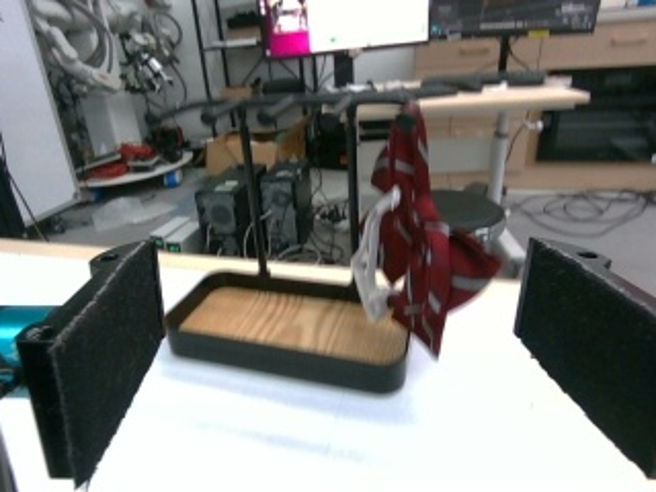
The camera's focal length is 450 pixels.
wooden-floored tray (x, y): <294, 329>
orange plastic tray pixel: not in the image
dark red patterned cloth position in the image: <419, 238>
